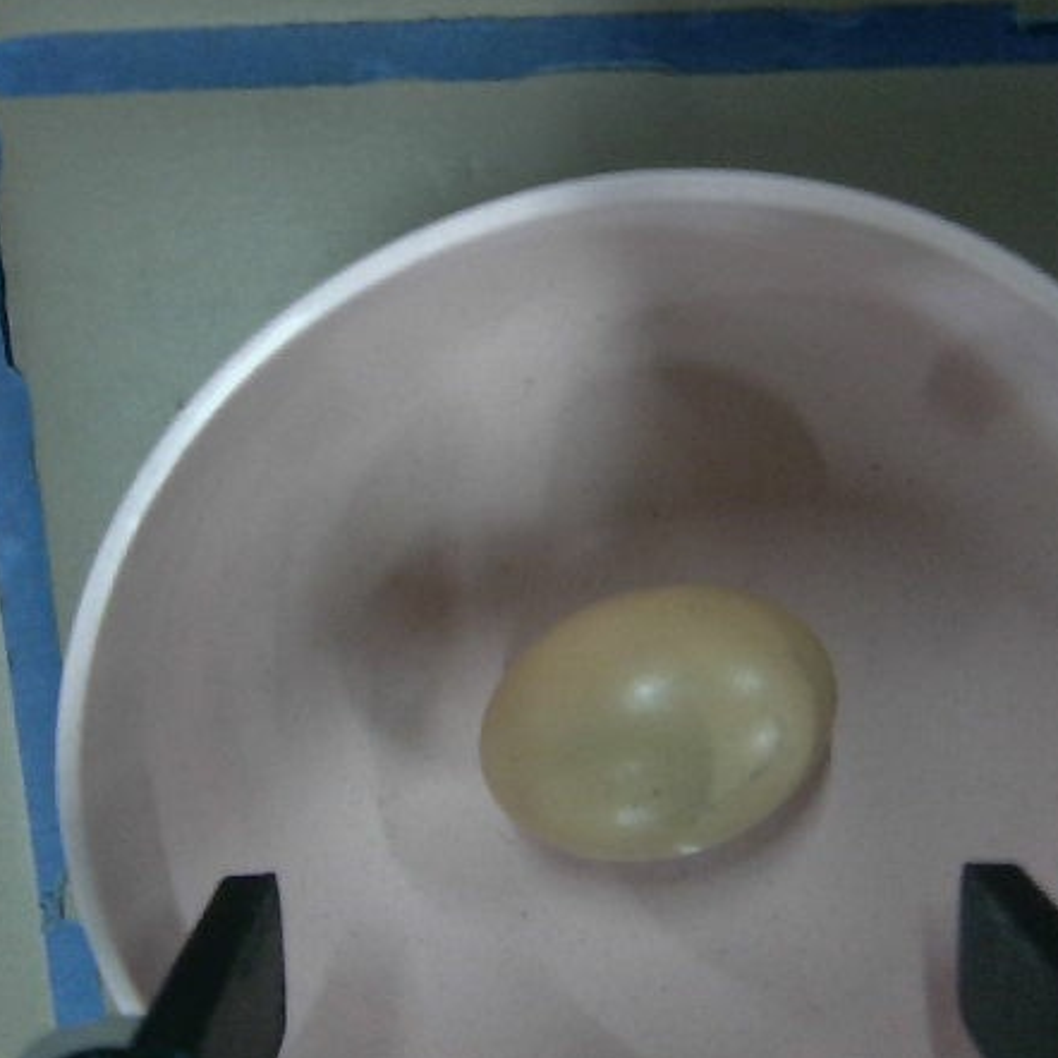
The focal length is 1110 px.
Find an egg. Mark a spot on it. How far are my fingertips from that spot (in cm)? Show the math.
Where the fingertips would meet: pixel (611, 900), depth ≈ 16.0 cm
Egg: pixel (666, 714), depth ≈ 16.8 cm
Forward = object depth − fingertip depth = 16.8 − 16.0 = 0.8 cm
Right of the fingertips ≈ 0.9 cm
Down from the fingertips ≈ -2.5 cm
Distance = √(forward² + right² + down²) = √(0.8² + 0.9² + (-2.5)²) = 2.8 cm
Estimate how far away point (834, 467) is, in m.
0.186
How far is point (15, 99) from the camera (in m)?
0.184
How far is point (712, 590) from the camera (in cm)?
17.9
